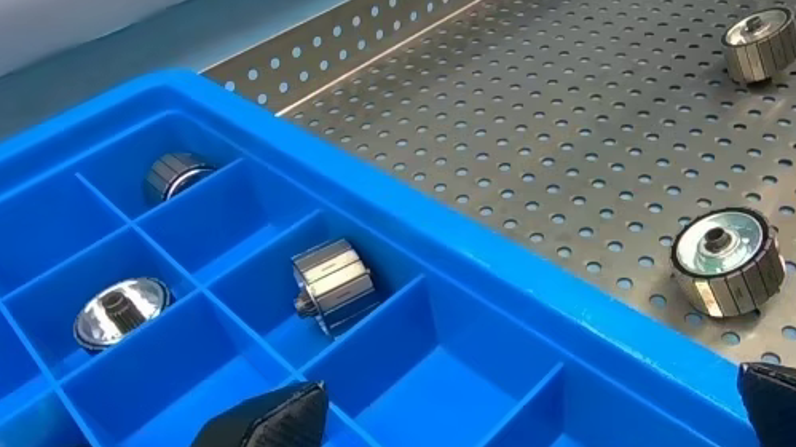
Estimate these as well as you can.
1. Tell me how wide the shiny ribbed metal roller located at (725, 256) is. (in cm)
3.9 cm
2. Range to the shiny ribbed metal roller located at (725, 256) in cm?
24.1 cm
